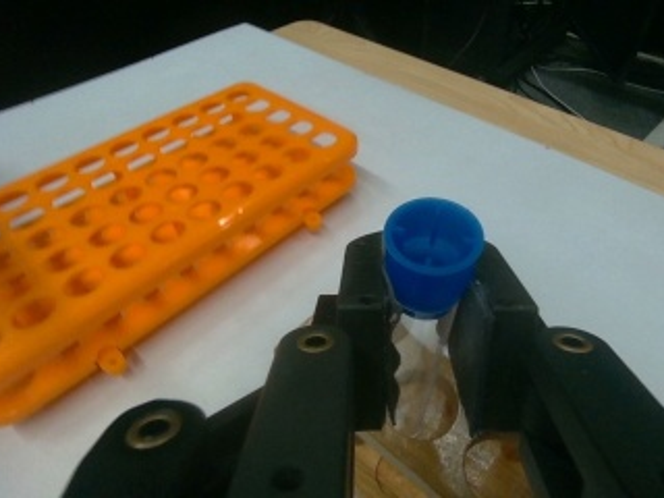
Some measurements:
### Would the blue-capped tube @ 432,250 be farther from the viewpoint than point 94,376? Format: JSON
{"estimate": false}

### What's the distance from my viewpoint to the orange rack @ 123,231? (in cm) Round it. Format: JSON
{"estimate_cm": 25}

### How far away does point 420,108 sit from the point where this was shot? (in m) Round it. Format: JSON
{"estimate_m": 0.40}

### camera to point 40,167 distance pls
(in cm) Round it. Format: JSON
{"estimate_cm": 37}

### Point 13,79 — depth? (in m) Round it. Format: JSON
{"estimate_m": 0.91}

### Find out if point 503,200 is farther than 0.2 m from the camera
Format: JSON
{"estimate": true}

